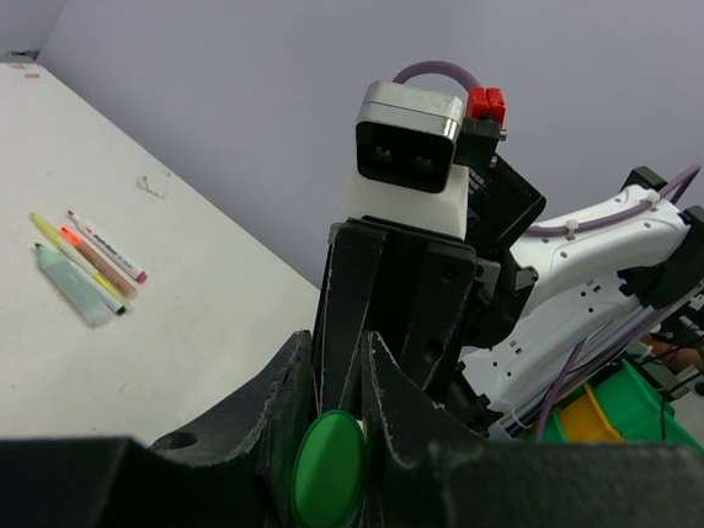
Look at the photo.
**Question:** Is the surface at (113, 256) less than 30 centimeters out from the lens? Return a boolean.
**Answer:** False

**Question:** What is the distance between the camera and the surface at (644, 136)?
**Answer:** 69.0 centimeters.

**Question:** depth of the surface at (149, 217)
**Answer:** 63.9 centimeters.

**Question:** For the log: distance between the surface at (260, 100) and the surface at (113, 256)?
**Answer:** 35.9 centimeters.

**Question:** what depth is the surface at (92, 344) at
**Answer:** 44.0 centimeters.

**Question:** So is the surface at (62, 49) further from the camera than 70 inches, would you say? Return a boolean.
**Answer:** False

